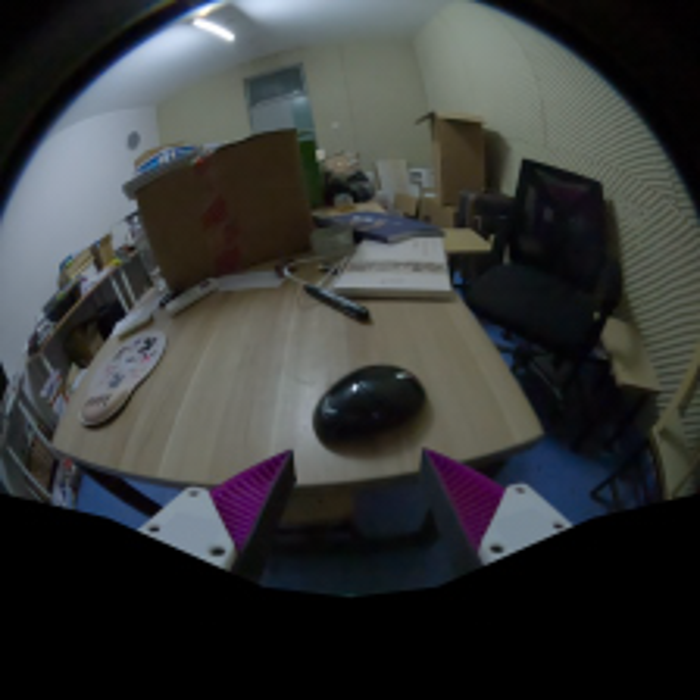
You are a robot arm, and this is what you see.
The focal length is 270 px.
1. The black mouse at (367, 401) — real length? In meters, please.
about 0.098 m
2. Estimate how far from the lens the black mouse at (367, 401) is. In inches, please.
about 8.7 in
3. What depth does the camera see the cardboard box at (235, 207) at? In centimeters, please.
about 51.5 cm
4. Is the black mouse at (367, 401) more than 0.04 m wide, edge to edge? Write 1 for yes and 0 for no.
1
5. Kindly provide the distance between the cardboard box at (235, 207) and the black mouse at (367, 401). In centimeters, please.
about 53.8 cm
